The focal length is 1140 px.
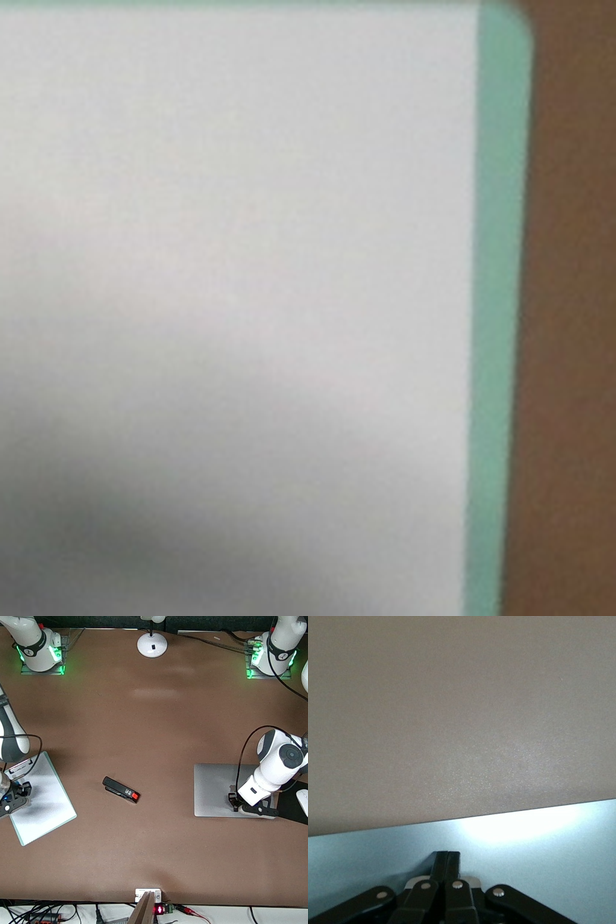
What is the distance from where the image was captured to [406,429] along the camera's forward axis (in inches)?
8.33

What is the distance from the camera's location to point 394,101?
0.699 ft

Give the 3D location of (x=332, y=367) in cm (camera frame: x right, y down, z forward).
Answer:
(0.4, 1.1, 20.9)

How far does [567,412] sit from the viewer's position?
8.62 inches

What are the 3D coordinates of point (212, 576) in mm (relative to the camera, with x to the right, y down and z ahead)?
(-17, 49, 204)

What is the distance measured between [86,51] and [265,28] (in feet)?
0.104

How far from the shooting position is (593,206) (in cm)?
22.1

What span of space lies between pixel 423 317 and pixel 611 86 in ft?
0.173

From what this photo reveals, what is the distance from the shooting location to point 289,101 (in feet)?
0.687

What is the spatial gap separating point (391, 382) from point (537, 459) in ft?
0.102

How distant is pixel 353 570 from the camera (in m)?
0.209

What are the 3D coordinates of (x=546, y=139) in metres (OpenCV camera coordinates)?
(0.041, -0.029, 0.219)

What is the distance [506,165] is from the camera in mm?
217

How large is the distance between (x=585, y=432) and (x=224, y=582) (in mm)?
72

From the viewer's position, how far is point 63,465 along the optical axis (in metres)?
0.199

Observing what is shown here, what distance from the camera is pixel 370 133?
0.212 metres

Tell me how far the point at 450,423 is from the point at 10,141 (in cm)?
9.4

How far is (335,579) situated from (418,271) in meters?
0.058
